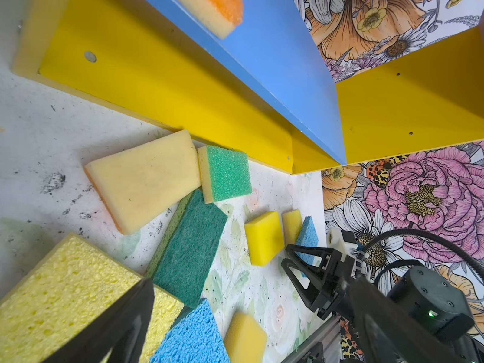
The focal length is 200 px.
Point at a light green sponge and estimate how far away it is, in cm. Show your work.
Pixel: (224, 165)
Edge pixels: (221, 148), (228, 198)
Size in pixels = √((228 − 221)² + (198 − 148)²) = 50 px
Actual size ≈ 6.8 cm
Depth = focal length × actual size / size in pixels = 200 × 6.8 / 50 = 27.2 cm
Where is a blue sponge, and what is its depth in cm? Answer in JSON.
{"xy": [191, 342], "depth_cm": 22.7}
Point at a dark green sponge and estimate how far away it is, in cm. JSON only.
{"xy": [181, 271], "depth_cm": 23.1}
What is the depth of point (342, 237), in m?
0.383
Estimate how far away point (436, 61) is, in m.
0.404
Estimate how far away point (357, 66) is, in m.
0.671
